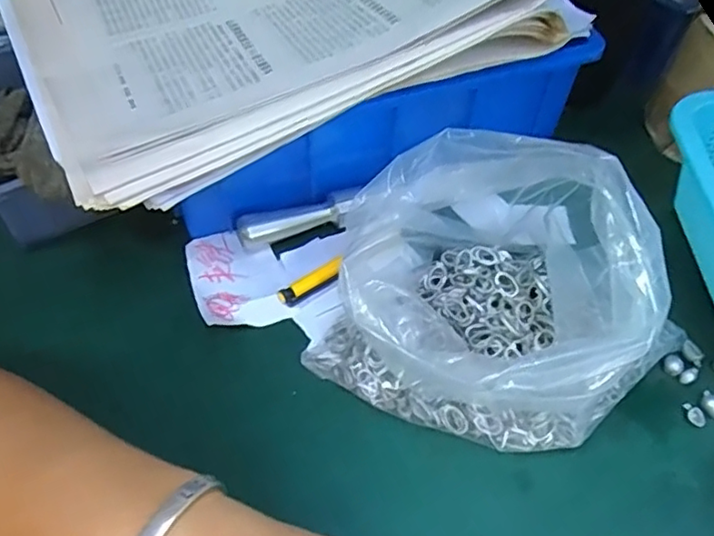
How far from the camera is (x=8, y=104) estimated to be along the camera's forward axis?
0.358m

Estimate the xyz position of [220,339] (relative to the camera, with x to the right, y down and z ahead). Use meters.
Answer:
(-0.075, 0.039, 0.332)

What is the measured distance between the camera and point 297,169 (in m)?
0.372

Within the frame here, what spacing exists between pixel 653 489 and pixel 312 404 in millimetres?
170

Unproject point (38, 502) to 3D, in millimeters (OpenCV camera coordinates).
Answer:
(-106, 78, 202)

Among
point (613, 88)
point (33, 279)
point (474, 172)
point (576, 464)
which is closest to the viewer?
point (576, 464)

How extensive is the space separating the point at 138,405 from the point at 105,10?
0.224m

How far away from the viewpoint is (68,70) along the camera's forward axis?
33.4cm

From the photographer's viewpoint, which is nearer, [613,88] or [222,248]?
[222,248]

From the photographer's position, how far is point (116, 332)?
33.3 cm

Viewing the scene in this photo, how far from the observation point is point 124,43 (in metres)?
0.343

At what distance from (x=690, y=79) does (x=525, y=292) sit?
0.201 m

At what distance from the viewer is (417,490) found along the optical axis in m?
0.293

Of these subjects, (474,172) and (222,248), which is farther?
(222,248)

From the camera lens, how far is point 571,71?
38.6 centimetres

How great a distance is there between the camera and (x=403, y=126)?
1.196ft

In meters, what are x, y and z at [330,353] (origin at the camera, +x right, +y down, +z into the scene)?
(-0.014, 0.045, 0.320)

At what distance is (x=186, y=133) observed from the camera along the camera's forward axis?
29.0 cm

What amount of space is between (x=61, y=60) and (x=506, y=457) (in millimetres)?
319

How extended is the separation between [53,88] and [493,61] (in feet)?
0.795

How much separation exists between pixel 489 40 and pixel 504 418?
0.196 meters

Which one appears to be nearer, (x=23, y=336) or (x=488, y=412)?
(x=488, y=412)

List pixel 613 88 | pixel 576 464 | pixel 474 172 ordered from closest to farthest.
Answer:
1. pixel 576 464
2. pixel 474 172
3. pixel 613 88
